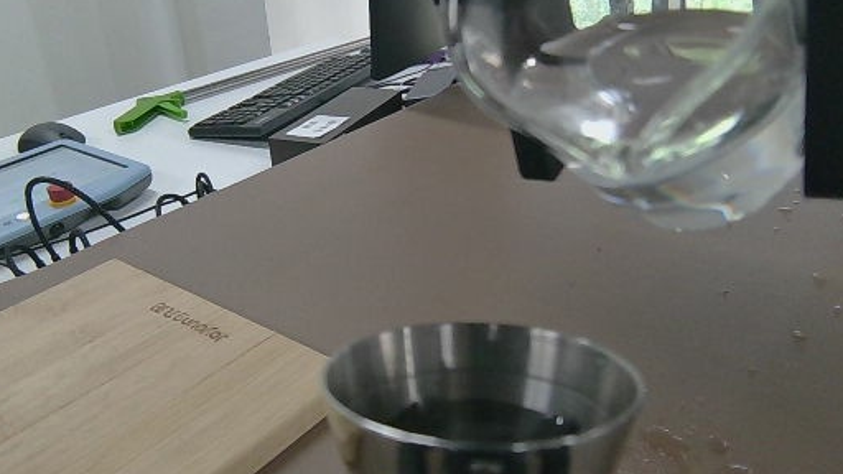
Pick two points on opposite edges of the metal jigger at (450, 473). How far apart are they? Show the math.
Real size ≈ 3.8 cm
Endpoints: (351, 473), (610, 473)
Size in pixels = 610 - 351 = 259 px
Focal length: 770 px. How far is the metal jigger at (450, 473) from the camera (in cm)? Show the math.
Depth = focal length × real size / size in pixels = 770 × 3.8 / 259 = 11.3 cm
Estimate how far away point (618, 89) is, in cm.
11.1
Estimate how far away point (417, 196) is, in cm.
67.4
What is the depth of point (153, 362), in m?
0.442
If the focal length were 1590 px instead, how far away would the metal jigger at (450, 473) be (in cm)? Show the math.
Depth = focal length × real size / size in pixels = 1590 × 3.8 / 259 = 23.3 cm
